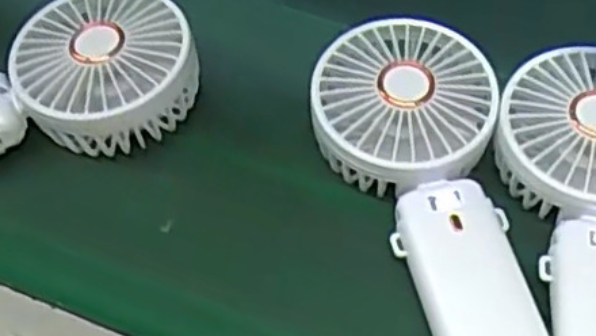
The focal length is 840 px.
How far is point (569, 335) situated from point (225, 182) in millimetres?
179

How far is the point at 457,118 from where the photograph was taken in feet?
1.271

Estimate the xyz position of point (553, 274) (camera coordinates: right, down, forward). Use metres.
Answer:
(0.111, 0.046, 0.358)

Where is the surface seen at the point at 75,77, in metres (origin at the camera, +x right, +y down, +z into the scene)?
(-0.108, -0.044, 0.416)

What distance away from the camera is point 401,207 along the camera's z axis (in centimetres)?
37.5

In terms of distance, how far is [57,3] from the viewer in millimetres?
441

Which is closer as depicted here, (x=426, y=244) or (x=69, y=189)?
(x=426, y=244)

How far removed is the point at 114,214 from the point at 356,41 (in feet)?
0.480

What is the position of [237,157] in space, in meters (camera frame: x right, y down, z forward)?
(-0.030, -0.005, 0.426)

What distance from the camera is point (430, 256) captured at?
357 mm

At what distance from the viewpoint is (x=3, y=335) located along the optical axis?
36.7 centimetres

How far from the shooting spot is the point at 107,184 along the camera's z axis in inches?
16.76

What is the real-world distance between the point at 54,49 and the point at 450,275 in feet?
0.738

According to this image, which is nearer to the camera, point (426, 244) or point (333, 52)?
point (426, 244)

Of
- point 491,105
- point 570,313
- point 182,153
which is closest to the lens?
point 570,313

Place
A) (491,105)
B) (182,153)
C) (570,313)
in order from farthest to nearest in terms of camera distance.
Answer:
(182,153) > (491,105) > (570,313)

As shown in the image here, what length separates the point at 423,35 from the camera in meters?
0.413

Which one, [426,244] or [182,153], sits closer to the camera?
[426,244]

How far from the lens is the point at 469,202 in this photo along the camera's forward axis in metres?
0.372

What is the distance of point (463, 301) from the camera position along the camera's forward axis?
34.6cm

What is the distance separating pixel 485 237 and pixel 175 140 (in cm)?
16.8

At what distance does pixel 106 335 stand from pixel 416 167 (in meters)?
0.154

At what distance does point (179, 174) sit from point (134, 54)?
0.204 ft
